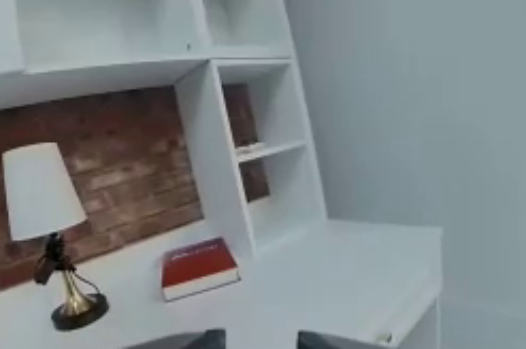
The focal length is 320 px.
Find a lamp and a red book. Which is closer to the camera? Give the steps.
Lamp: at (39, 194), depth ≈ 55.4 cm
Red book: at (205, 264), depth ≈ 74.0 cm
Compare the depths: 55.4 < 74.0
Closer to the camera: lamp
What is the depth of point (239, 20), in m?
1.021
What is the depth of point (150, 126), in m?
0.973
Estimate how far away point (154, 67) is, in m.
0.714
